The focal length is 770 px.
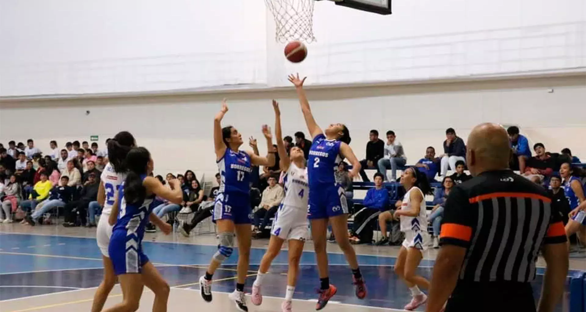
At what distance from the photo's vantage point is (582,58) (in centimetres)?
1565

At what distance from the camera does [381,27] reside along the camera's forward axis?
1808cm

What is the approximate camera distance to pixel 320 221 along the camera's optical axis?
8.05m

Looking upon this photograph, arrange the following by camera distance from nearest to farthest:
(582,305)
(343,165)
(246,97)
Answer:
(582,305), (343,165), (246,97)

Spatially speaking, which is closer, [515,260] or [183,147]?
[515,260]

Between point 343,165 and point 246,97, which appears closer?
point 343,165

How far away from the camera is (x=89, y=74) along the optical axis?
22.7 meters

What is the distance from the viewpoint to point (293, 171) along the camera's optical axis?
823 centimetres

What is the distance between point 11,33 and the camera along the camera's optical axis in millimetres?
24219

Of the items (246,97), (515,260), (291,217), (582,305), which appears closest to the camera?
(515,260)

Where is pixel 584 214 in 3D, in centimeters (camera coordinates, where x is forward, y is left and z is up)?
(1025, -389, -78)

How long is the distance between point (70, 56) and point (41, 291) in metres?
14.9

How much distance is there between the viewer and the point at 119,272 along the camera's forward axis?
18.5 feet

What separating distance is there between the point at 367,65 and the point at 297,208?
10746mm

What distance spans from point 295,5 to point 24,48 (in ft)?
35.2

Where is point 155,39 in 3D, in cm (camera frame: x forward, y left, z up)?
(2167, 387, 330)

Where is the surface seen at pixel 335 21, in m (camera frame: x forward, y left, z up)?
(18.75, -1.03, 3.29)

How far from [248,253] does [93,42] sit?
16057mm

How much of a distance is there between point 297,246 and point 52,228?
12772 millimetres

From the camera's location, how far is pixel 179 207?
59.2 feet

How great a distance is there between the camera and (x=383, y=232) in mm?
14547

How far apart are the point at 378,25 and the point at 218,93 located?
5.30 meters
